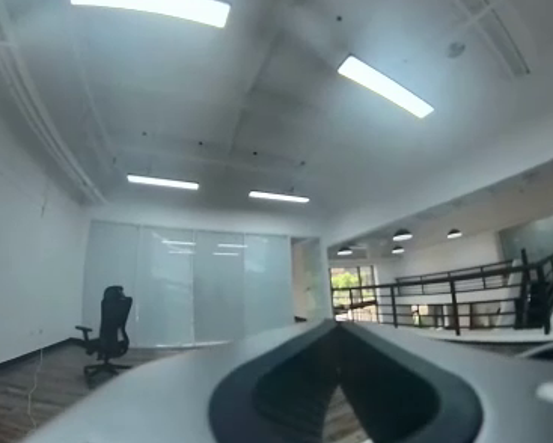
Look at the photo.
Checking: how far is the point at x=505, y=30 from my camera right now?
approximately 1.19 meters

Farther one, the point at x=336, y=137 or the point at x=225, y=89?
the point at x=336, y=137

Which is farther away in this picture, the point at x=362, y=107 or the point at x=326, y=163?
the point at x=326, y=163

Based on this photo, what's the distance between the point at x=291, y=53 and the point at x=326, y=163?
approximately 2.59 meters

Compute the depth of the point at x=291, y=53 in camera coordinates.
approximately 2.29 meters

